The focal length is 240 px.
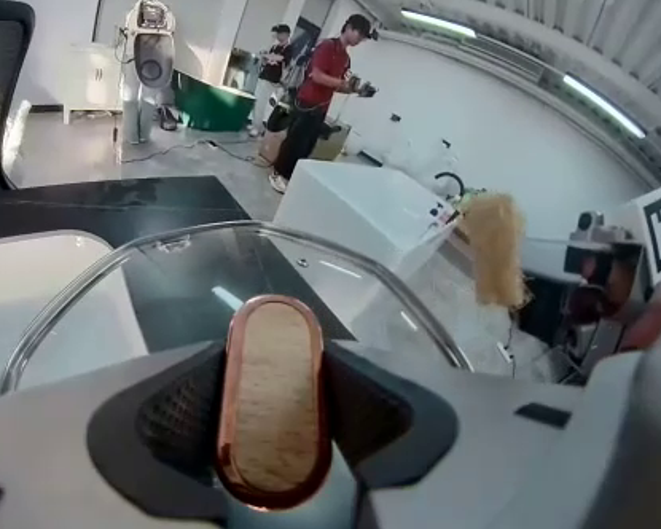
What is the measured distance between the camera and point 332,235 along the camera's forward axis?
117.2cm

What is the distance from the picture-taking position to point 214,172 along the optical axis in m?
1.766

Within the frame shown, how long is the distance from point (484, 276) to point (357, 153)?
5100 millimetres

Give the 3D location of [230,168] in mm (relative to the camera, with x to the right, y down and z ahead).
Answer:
(-900, -878, 1939)

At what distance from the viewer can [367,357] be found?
91 mm

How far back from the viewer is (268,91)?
2.611 m

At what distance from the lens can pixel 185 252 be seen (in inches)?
8.96

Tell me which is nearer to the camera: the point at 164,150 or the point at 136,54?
the point at 136,54

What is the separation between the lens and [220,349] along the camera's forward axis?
0.289 ft

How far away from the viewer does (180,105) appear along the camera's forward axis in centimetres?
198.0

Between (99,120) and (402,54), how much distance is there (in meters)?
4.908

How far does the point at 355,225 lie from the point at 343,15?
4.185 metres

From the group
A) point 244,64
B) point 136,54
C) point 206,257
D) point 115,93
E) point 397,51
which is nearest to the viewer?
point 206,257

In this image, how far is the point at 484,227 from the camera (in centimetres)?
17.5

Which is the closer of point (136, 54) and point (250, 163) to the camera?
point (136, 54)

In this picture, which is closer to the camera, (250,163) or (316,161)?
(316,161)

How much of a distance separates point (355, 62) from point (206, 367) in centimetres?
559.7

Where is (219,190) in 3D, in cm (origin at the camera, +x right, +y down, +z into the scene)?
(-17.3, -11.5, 33.6)

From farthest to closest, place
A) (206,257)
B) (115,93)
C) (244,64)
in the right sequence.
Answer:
(244,64)
(115,93)
(206,257)

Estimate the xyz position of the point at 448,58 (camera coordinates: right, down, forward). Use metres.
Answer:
(2.220, -3.326, 3.133)

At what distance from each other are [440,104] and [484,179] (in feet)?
4.809

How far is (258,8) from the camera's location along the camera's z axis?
204.1cm

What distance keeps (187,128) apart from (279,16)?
2251 mm
